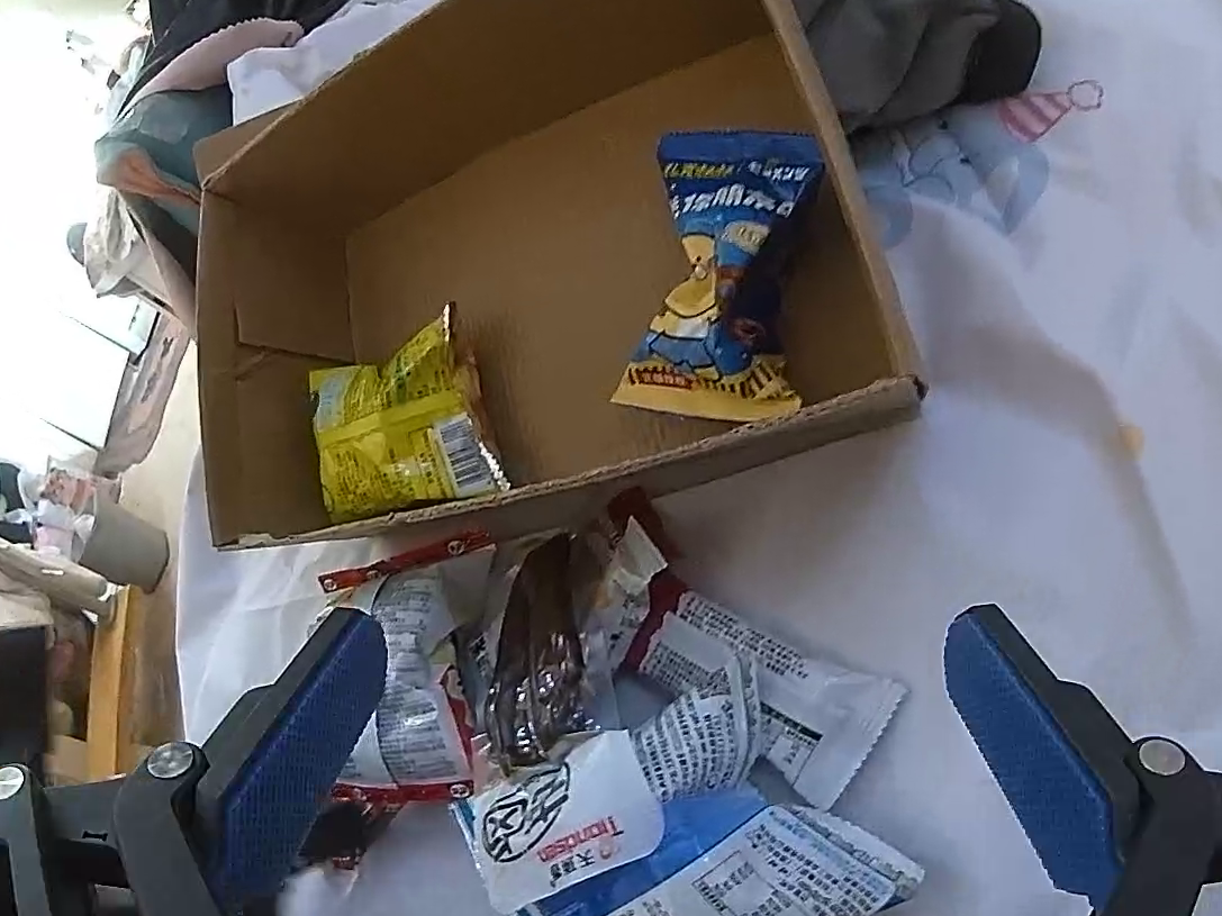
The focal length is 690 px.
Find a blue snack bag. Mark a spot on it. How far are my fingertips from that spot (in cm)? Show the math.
Where the fingertips would meet: at (670, 607), depth ≈ 12.9 cm
Blue snack bag: at (725, 278), depth ≈ 22.2 cm
Forward = object depth − fingertip depth = 22.2 − 12.9 = 9.3 cm
Right of the fingertips ≈ 1.9 cm
Down from the fingertips ≈ -8.2 cm
Straight-line distance = √(forward² + right² + down²) = √(9.3² + 1.9² + (-8.2)²) = 12.5 cm
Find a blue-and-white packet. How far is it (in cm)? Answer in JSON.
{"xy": [694, 894], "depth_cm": 14.2}
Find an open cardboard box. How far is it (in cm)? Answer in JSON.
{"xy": [839, 143], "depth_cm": 16.4}
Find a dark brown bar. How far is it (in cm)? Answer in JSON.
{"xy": [534, 659], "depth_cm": 20.7}
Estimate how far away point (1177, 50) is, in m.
0.21
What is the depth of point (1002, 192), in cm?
24.4
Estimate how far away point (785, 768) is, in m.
0.19
